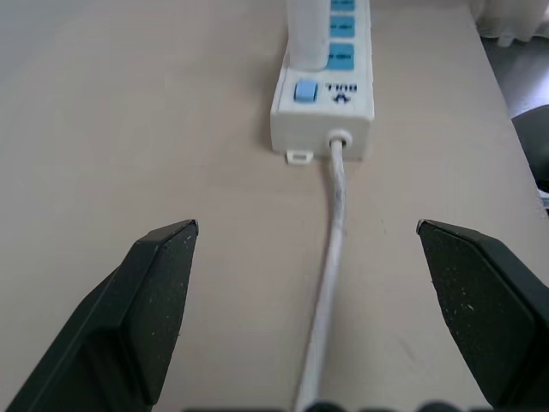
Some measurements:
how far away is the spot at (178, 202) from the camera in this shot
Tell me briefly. The camera is separated from the spot at (178, 202) by 0.191 metres.
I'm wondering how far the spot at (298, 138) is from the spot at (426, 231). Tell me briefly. distance from the spot at (426, 231) to the spot at (298, 138) is roughly 0.113 metres
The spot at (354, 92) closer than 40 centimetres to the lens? Yep.
